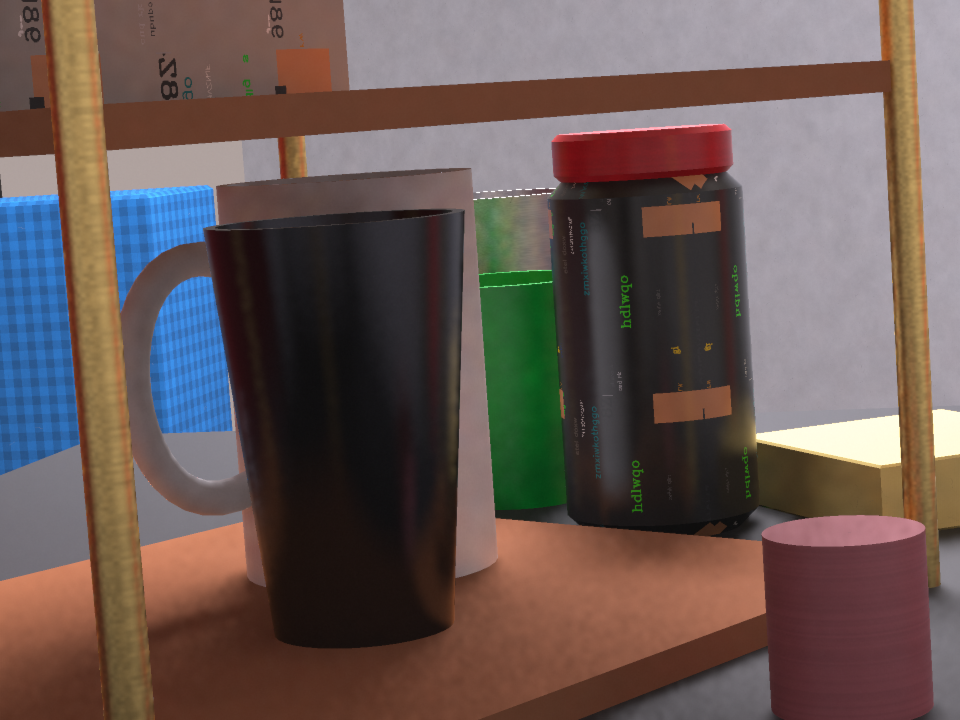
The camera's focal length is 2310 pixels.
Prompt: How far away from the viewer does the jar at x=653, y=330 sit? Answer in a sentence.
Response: The jar at x=653, y=330 lies at roughly 715 millimeters from the camera.

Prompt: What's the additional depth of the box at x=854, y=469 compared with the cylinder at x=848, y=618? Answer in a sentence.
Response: Relative to the camera, the box at x=854, y=469 is deeper than the cylinder at x=848, y=618 by 217 millimeters.

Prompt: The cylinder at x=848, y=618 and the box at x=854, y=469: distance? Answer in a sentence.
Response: The segment joining the cylinder at x=848, y=618 and the box at x=854, y=469 has a length of 222 millimeters.

